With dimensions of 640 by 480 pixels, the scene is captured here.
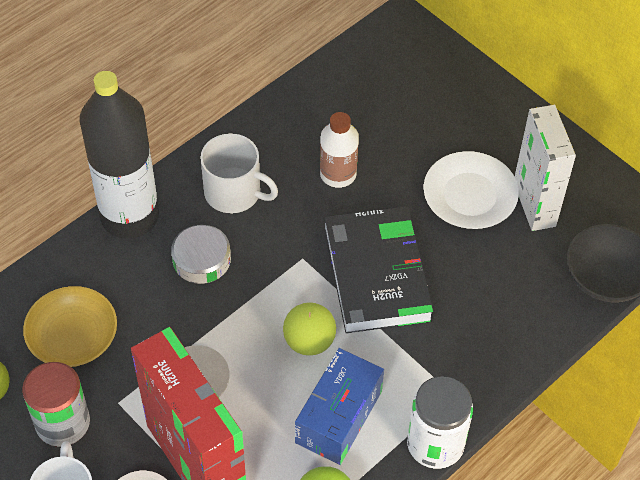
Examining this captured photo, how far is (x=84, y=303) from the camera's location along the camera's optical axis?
6.456 ft

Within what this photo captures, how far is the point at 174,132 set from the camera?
3242 mm

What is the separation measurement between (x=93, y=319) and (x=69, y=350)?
0.058 meters

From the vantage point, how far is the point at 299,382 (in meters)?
1.914

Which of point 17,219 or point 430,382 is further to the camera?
point 17,219

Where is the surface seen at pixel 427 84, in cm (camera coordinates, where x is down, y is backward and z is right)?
(-24.9, -221.2, 17.2)

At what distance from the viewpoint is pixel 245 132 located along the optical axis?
7.067 ft

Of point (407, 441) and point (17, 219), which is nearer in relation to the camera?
point (407, 441)

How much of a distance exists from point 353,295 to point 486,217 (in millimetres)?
250

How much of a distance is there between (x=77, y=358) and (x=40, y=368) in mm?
128

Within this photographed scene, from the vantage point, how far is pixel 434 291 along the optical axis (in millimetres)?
1998

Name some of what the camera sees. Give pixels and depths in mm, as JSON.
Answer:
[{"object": "bowl", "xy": [606, 262], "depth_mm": 2025}]

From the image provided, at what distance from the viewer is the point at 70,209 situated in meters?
3.117

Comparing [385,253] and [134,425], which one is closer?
[134,425]

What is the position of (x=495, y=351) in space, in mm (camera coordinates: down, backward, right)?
(157, -1945, 247)

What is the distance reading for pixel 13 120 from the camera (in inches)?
128.16

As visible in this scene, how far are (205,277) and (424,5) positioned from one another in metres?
0.643

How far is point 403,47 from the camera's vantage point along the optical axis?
2.254m
